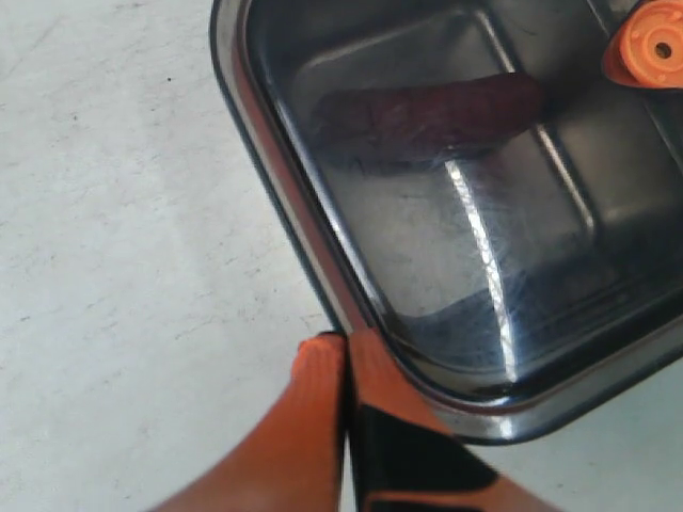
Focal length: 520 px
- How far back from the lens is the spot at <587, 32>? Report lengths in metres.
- roughly 0.200 metres
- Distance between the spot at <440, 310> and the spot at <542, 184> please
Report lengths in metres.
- roughly 0.071 metres
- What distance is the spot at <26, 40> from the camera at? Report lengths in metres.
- roughly 0.203 metres
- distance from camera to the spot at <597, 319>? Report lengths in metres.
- roughly 0.216 metres
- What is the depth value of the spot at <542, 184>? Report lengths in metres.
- roughly 0.224 metres
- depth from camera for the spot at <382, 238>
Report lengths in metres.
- roughly 0.210 metres
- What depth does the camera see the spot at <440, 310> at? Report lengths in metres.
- roughly 0.208 metres
